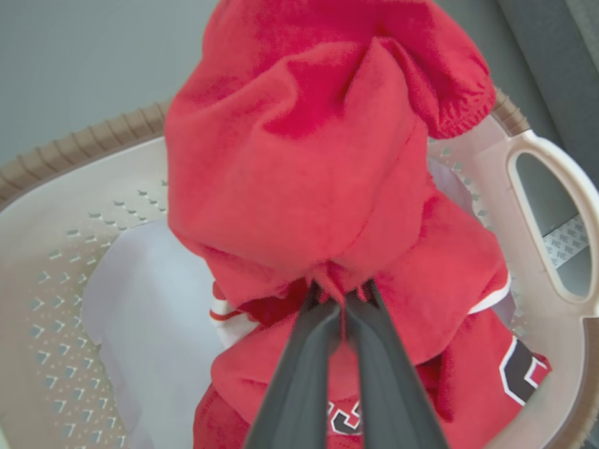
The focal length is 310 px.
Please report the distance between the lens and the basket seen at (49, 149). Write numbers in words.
Five inches
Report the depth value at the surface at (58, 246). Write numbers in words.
Six inches
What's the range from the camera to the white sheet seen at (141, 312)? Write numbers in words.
Nine inches
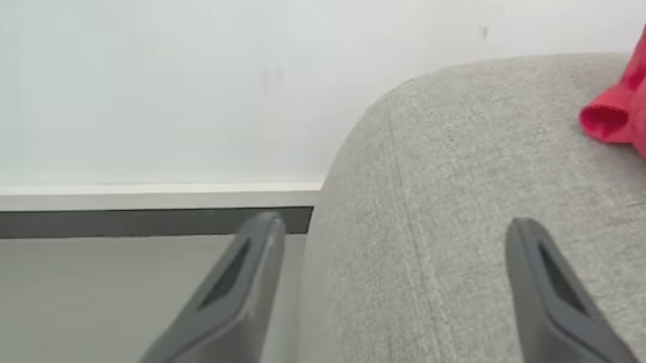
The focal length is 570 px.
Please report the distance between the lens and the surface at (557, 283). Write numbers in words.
Three inches
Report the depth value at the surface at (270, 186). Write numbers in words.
Twenty-five inches
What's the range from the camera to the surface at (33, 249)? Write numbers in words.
Twenty-six inches
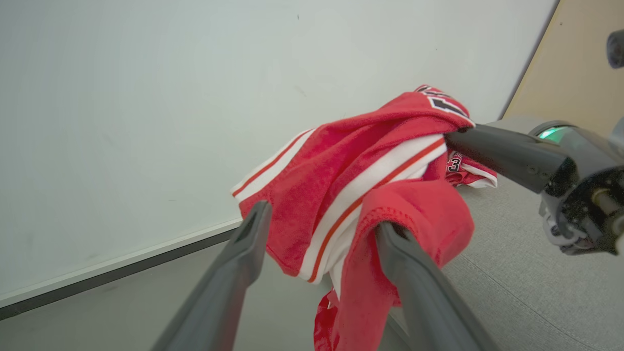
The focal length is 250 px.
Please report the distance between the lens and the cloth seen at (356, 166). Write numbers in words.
Five inches
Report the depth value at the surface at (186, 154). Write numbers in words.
Twenty-three inches
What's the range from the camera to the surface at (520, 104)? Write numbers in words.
Fifty-three inches
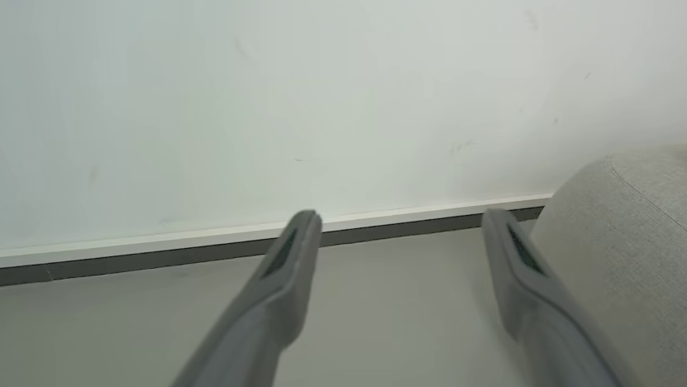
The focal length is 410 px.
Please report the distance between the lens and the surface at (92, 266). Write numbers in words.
Twenty-seven inches
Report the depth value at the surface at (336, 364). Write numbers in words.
Twenty-four inches
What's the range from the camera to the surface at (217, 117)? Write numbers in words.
Twenty-three inches
